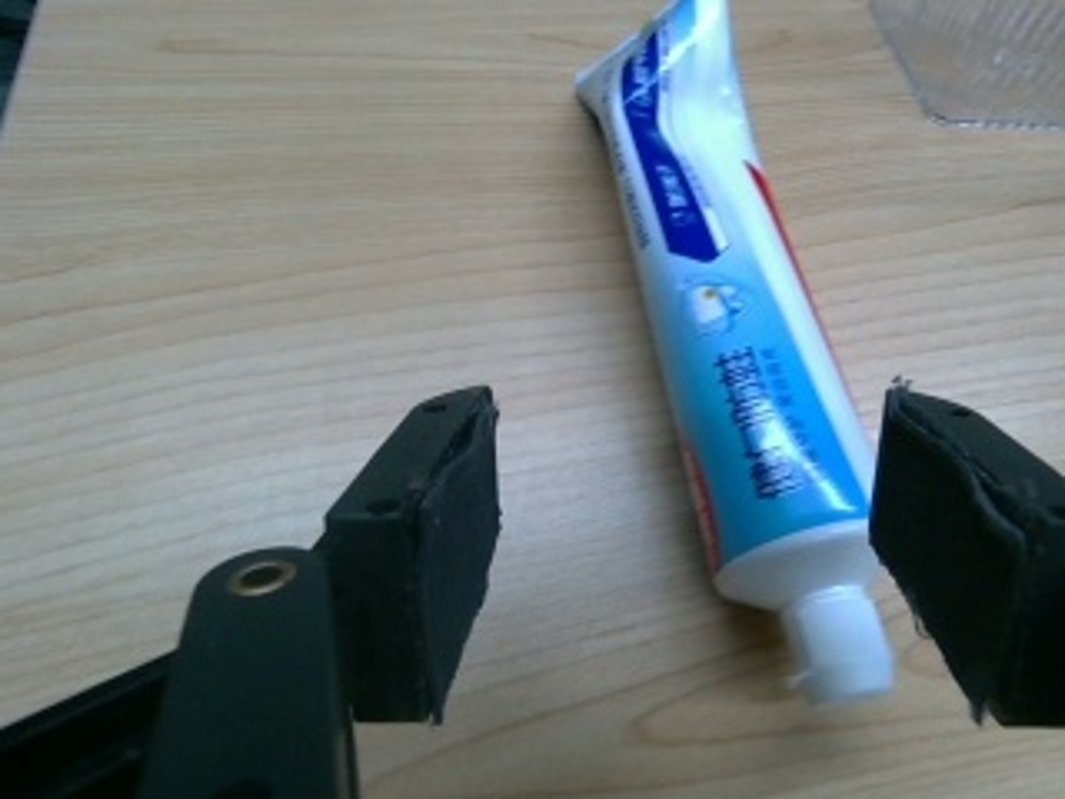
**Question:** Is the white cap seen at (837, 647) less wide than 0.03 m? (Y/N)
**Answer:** Y

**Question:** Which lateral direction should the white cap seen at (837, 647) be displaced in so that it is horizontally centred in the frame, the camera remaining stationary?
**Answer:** left

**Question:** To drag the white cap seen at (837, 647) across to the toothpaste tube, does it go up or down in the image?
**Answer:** up

